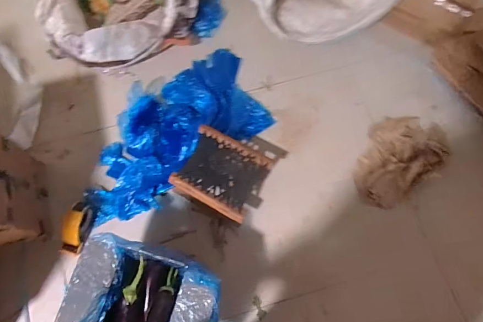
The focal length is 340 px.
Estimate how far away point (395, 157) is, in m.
1.244
